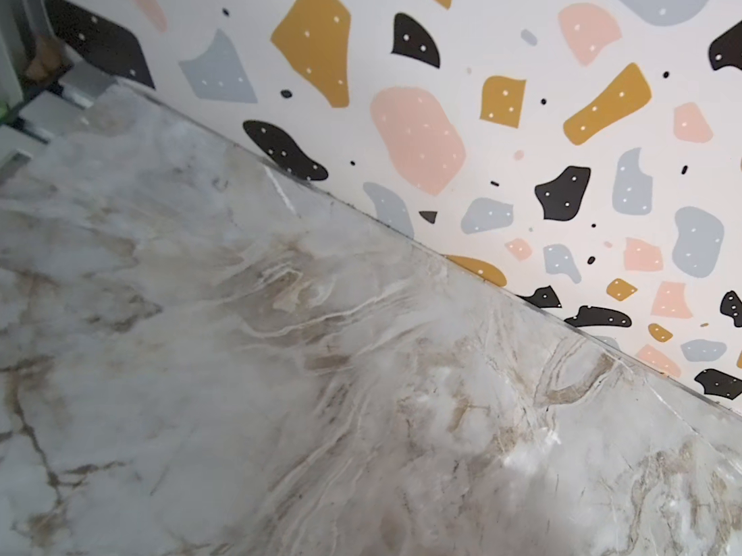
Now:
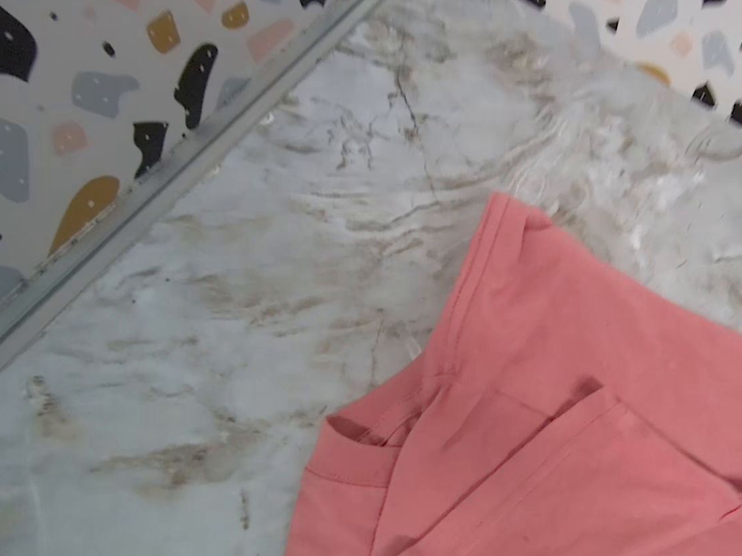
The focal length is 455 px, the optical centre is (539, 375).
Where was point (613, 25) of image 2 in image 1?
[429, 215]
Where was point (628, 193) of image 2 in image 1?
[466, 501]
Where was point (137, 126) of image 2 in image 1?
out of view
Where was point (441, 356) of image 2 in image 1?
out of view
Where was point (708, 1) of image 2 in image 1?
[550, 216]
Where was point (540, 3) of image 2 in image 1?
[318, 175]
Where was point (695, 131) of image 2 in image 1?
[543, 361]
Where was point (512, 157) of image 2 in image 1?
[275, 504]
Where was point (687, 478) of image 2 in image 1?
out of view
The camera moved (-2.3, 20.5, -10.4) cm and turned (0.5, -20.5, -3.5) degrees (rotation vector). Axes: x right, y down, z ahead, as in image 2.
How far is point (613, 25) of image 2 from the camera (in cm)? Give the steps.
Match in image 1: (429, 215)
Lens distortion: small, but non-square pixels can throw off triangulation
Depth ≈ 42.7 cm
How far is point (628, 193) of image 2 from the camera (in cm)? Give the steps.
Match in image 1: (466, 501)
Lens distortion: small, but non-square pixels can throw off triangulation
Depth ≈ 36.1 cm
